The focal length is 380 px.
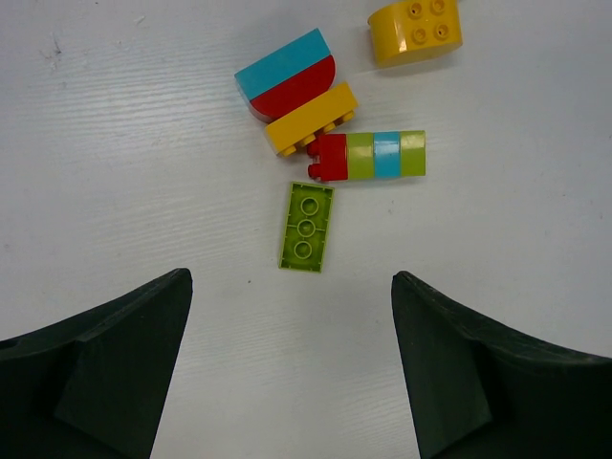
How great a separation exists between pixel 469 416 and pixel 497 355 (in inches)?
0.78

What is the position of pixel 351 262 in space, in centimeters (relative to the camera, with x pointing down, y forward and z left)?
(2.2, 29.7, -3.9)

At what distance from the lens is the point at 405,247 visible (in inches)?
11.88

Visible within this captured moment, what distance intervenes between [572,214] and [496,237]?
0.073 m

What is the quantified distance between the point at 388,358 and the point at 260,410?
0.114m

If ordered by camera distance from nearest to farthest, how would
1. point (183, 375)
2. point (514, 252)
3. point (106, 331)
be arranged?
point (106, 331) < point (183, 375) < point (514, 252)

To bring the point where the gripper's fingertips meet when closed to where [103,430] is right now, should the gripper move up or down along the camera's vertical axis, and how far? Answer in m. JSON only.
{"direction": "down", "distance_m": 0.028}

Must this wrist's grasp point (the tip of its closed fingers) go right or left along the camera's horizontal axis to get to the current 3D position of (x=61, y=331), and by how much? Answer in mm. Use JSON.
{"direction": "left", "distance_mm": 50}

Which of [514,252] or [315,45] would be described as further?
[514,252]

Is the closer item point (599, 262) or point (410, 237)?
point (410, 237)

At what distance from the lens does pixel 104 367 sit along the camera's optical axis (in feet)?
0.280

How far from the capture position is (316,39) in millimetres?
241

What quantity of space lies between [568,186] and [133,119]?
352 millimetres

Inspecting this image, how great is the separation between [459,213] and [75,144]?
0.294 meters

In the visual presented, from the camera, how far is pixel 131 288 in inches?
10.89

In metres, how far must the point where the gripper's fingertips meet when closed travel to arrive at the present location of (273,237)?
0.139

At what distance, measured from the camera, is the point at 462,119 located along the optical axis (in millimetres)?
294

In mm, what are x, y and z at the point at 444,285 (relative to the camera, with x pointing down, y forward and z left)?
(42, 311, -118)

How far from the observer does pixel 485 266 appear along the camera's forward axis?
0.314 meters

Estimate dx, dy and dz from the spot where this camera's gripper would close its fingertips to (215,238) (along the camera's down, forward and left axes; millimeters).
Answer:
(-14, 131, 59)

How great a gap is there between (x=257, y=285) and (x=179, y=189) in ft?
0.303

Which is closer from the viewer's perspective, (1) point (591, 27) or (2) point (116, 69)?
(2) point (116, 69)

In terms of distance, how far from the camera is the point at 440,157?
0.969 ft

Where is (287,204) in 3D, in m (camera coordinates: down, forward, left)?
(-0.024, 0.284, 0.011)

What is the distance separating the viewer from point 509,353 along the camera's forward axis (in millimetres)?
69

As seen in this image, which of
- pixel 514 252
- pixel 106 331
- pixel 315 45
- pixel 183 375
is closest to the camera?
pixel 106 331

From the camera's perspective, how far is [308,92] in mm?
246
